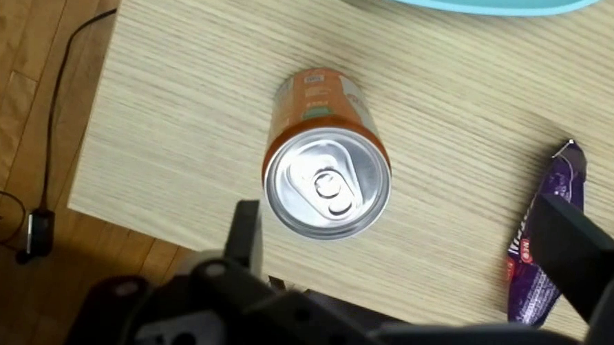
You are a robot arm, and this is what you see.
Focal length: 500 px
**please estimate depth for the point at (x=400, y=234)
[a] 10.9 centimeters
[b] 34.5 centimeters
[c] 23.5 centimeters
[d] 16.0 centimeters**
[b] 34.5 centimeters

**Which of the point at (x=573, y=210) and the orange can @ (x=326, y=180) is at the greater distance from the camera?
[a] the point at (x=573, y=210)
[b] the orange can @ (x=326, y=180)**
[b] the orange can @ (x=326, y=180)

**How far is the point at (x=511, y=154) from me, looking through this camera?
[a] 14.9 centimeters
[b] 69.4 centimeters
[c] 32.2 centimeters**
[c] 32.2 centimeters

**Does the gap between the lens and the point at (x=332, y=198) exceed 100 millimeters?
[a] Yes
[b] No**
[a] Yes

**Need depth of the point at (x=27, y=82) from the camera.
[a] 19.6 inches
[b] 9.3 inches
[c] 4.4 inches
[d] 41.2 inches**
[d] 41.2 inches

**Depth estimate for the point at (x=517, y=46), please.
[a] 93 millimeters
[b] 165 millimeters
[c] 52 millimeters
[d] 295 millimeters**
[d] 295 millimeters

